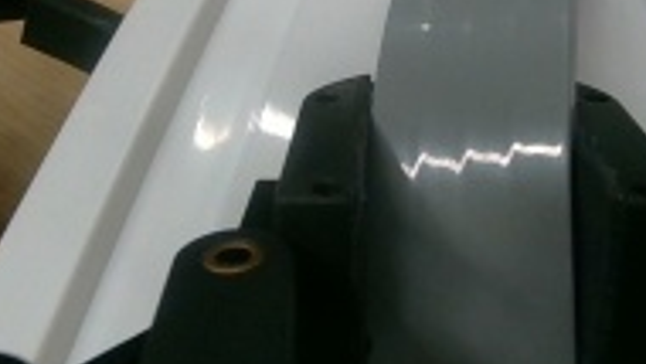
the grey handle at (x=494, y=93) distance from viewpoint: 9.6 cm.
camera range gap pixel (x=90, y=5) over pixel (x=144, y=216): 7.9 cm.
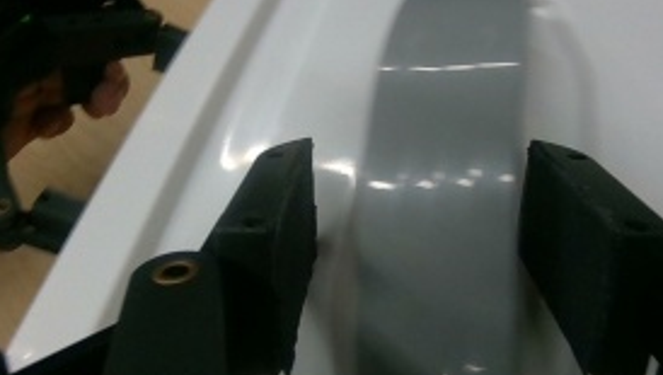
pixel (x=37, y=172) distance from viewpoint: 35.0 cm.
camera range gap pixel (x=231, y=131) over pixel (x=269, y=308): 11.0 cm.
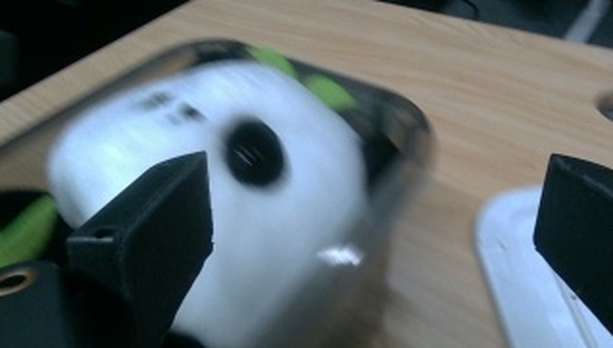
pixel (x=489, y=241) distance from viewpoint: 25.0 cm.
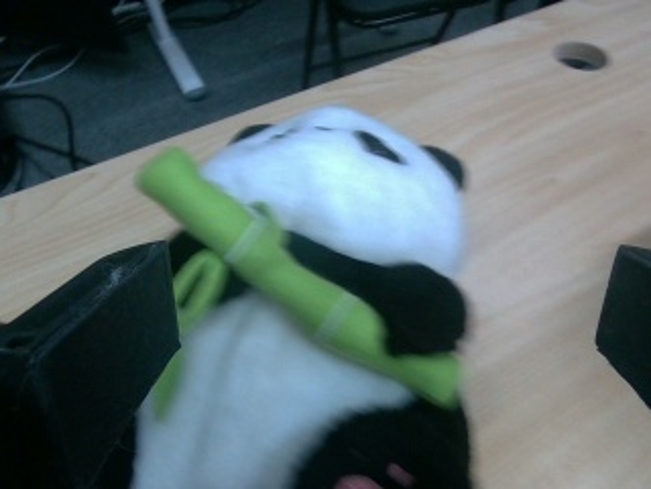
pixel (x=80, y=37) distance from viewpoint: 143.5 cm.
